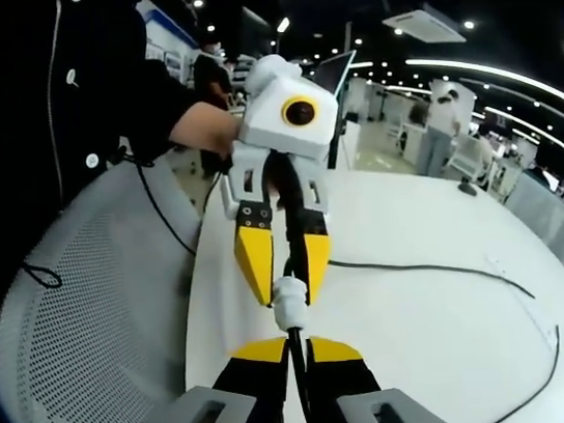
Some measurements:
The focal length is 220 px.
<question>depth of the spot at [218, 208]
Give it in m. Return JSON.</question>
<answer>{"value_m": 0.439}</answer>
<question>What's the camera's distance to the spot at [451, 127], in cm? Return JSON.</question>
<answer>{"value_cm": 236.3}</answer>
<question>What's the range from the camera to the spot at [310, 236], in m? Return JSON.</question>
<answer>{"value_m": 0.152}</answer>
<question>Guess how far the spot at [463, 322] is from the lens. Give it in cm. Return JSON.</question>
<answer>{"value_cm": 20.2}</answer>
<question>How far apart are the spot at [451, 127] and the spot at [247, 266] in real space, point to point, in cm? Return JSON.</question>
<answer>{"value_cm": 361.9}</answer>
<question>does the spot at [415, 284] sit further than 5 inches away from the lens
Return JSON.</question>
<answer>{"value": true}</answer>
